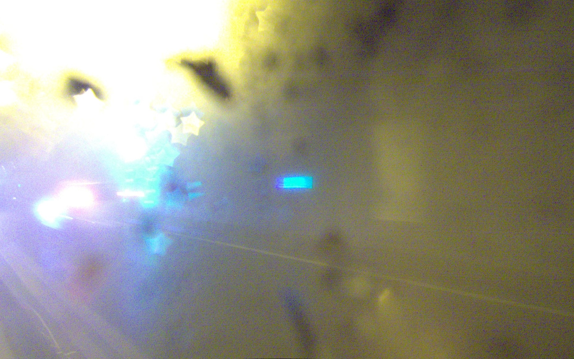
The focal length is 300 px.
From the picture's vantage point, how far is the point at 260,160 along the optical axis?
8.86 metres

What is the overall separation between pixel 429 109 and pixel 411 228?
2.29m

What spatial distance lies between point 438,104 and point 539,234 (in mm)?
2643

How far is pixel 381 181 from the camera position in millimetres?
6410

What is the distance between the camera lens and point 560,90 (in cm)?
455

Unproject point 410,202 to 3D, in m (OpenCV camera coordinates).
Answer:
(2.58, 0.47, 6.03)

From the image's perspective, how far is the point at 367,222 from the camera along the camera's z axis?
652 centimetres

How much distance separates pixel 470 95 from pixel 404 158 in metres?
1.58

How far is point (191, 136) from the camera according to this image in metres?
11.2

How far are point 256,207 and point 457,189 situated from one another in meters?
5.24

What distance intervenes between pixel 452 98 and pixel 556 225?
2549 millimetres

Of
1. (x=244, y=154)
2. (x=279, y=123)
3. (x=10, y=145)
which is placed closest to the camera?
(x=279, y=123)

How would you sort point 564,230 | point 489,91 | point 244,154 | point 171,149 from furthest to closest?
1. point 171,149
2. point 244,154
3. point 489,91
4. point 564,230

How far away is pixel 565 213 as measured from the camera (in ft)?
14.7

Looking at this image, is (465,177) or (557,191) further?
(465,177)

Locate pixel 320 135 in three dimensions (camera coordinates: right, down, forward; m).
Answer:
(0.95, -1.03, 7.47)

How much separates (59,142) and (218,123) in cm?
1833

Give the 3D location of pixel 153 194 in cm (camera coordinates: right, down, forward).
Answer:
(-322, 40, 747)

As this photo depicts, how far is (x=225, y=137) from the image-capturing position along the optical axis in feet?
32.5

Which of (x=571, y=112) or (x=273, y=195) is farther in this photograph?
(x=273, y=195)

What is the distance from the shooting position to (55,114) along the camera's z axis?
47.6 feet

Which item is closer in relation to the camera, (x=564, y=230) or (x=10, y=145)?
(x=564, y=230)

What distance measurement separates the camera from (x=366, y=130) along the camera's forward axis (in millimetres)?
6667
